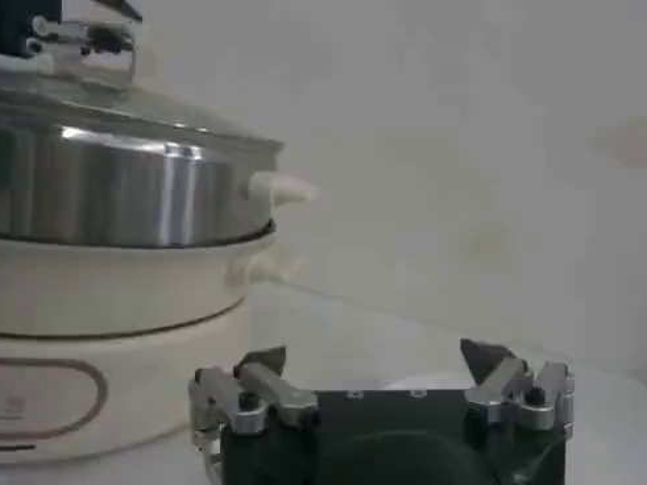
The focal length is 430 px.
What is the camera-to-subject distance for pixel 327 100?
2.043 ft

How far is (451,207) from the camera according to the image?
1.984ft

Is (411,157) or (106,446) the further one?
(411,157)

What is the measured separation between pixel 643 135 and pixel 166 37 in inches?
27.31

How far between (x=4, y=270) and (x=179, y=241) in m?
0.089

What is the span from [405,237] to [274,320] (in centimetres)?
22.3

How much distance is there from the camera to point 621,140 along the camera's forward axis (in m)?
0.535

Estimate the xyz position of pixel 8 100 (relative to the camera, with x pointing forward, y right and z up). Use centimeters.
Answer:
(22.2, -15.4, 6.9)

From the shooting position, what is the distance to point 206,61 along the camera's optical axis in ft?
2.189

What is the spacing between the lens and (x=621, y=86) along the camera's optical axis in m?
0.524

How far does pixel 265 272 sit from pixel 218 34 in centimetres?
48.8

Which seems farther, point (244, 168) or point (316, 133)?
point (316, 133)

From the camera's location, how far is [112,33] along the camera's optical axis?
317mm

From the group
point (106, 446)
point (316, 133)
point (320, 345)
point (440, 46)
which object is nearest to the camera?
point (106, 446)

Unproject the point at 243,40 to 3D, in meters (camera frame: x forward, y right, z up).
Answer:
(0.648, -0.118, 0.299)

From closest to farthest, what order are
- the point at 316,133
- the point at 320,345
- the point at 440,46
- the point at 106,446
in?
the point at 106,446 < the point at 320,345 < the point at 440,46 < the point at 316,133

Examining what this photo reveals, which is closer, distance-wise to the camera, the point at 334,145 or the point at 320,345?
the point at 320,345

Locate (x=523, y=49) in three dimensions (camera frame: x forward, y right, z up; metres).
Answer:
(0.545, 0.263, 0.253)

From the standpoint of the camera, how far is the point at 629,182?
0.542 meters

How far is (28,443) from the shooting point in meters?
0.268

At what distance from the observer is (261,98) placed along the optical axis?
65.5cm

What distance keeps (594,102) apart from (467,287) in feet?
0.988

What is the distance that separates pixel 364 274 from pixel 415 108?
251mm
